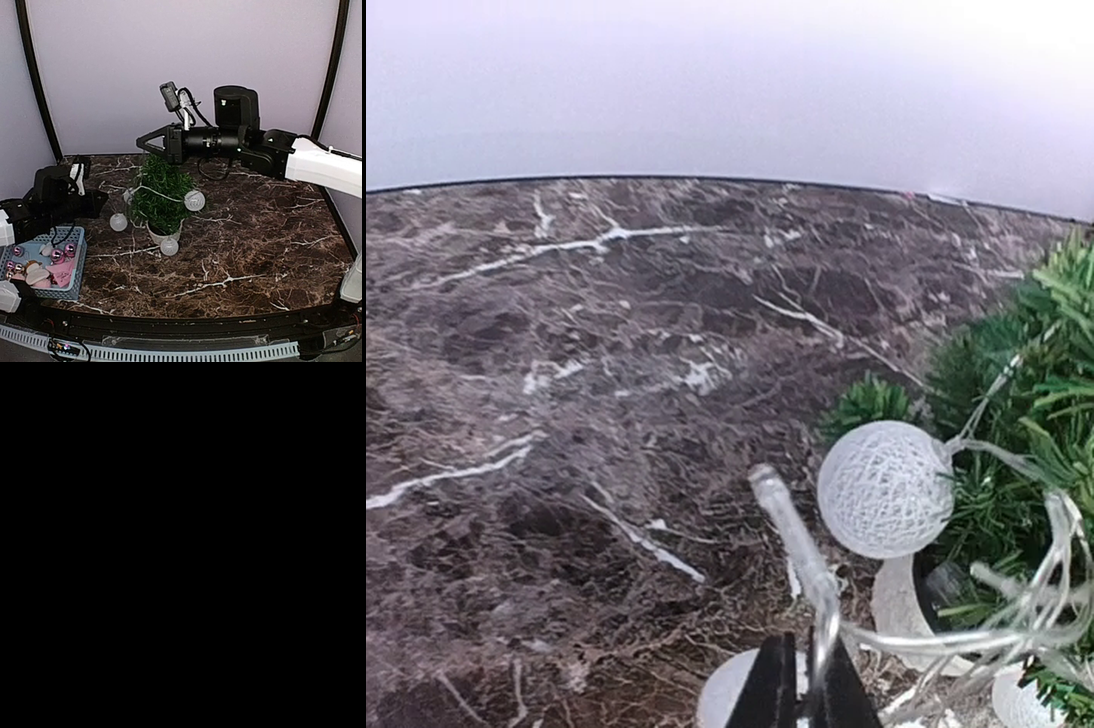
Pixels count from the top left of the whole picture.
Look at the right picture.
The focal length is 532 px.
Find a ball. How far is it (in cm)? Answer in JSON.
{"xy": [884, 488], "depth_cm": 16.8}
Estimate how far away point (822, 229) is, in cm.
51.2
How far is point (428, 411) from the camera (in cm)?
28.6
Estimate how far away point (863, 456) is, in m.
0.175
